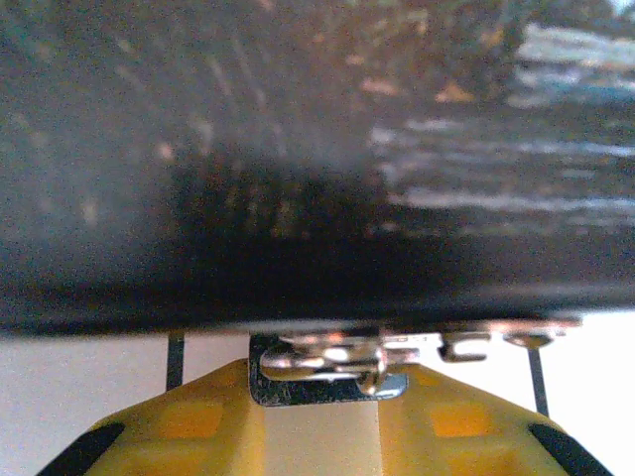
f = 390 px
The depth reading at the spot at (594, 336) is twelve centimetres.
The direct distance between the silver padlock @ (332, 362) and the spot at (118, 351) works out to six centimetres.
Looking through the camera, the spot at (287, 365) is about six centimetres away.
